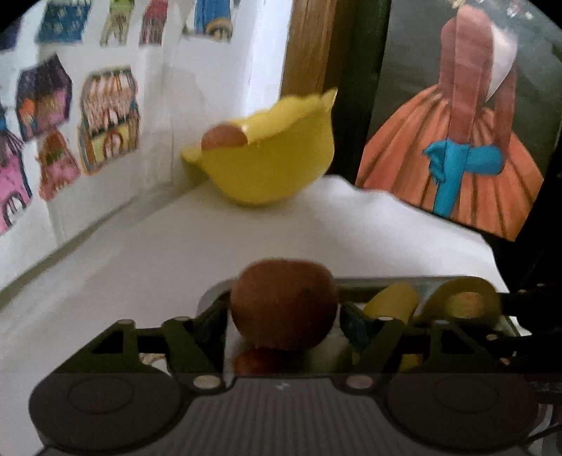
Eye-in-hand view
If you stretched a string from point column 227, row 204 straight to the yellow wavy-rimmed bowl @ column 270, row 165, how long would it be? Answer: Around 10.3 centimetres, point to point.
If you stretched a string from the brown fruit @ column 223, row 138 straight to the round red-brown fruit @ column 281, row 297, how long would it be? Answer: Around 26.5 centimetres, point to point.
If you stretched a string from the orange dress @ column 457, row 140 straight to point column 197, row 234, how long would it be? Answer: Around 67.2 centimetres, point to point.
